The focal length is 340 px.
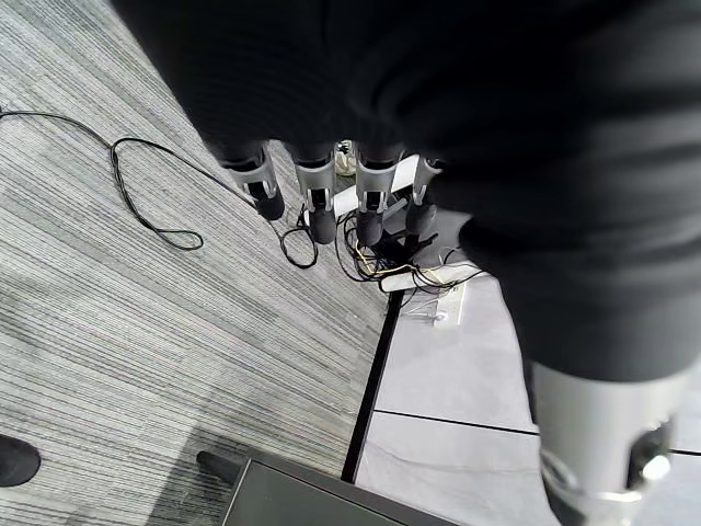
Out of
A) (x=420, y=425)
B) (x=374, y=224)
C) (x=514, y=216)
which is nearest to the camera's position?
(x=514, y=216)

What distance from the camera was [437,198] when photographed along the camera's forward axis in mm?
72

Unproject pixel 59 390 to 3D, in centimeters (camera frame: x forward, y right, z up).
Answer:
(57.9, -50.3, -18.0)

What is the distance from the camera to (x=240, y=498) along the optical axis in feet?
1.635

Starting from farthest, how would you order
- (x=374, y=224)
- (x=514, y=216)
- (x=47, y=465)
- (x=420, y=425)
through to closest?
(x=420, y=425), (x=47, y=465), (x=374, y=224), (x=514, y=216)

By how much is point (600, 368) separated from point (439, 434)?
862 mm

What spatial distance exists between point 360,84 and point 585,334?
2.40 inches

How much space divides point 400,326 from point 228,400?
1.757 feet

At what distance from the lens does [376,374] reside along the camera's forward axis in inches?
41.37

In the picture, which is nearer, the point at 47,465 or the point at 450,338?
the point at 47,465

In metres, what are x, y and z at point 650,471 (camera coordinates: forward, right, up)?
(0.084, 0.071, -0.046)

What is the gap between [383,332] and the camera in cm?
110.9

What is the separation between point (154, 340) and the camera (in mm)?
688

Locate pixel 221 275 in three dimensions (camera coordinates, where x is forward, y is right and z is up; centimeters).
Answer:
(79.3, -31.5, 1.9)

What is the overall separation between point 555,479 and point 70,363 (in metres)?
0.746

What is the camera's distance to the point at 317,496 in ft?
1.383

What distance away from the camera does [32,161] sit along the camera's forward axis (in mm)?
577

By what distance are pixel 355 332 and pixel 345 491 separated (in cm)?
68.4

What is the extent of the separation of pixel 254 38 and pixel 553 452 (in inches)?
4.46

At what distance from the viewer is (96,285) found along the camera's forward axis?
62.8 centimetres

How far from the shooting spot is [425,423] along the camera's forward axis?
2.866ft

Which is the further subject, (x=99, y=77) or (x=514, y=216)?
(x=99, y=77)

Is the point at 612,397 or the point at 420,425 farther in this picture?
the point at 420,425
